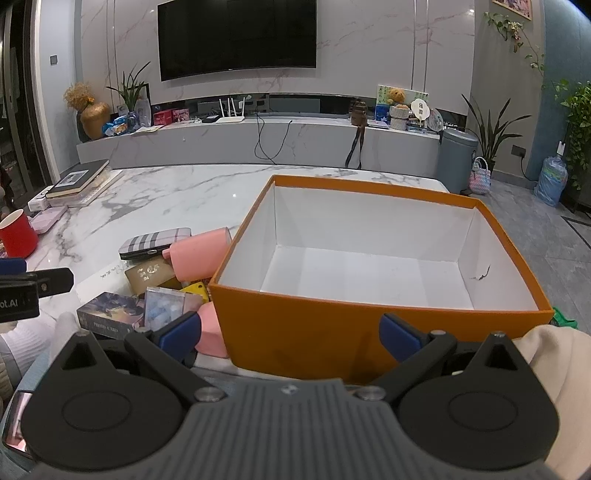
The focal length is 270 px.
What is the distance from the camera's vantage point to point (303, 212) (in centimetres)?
39.3

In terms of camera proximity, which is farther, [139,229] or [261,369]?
[139,229]

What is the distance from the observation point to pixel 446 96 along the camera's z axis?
5.246 feet

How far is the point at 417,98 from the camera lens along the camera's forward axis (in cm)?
164.0

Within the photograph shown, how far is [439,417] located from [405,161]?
6.427 feet

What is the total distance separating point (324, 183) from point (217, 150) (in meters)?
1.713

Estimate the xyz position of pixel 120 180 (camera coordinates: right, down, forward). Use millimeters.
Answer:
(-513, -205, 698)

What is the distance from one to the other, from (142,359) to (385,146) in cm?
190.5

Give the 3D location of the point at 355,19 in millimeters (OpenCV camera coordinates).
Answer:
(437, -1567, 1369)

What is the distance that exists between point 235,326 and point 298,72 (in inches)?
77.64

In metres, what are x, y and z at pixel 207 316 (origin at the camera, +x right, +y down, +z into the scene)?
(-0.081, 0.066, 0.253)

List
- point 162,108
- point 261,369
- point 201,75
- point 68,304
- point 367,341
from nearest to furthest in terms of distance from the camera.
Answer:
1. point 367,341
2. point 261,369
3. point 68,304
4. point 201,75
5. point 162,108

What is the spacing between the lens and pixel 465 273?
352mm

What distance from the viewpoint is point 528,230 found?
1247mm

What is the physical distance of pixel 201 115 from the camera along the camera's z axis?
6.380ft

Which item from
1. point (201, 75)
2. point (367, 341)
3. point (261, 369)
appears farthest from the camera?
point (201, 75)

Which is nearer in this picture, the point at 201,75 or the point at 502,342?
the point at 502,342

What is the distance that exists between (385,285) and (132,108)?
2427mm

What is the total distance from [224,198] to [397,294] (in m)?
0.395

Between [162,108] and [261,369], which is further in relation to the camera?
[162,108]

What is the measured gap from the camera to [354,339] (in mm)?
200

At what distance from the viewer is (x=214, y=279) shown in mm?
195

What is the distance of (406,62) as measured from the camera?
4.953 feet
